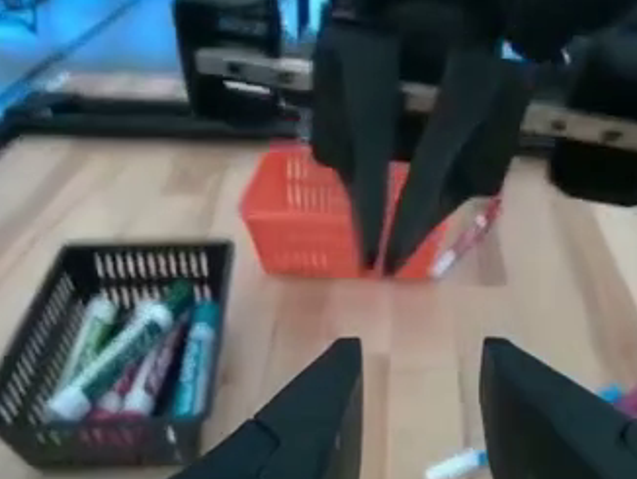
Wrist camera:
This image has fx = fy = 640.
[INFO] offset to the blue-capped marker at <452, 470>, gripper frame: 34 mm to the right, 163 mm down, 180 mm forward
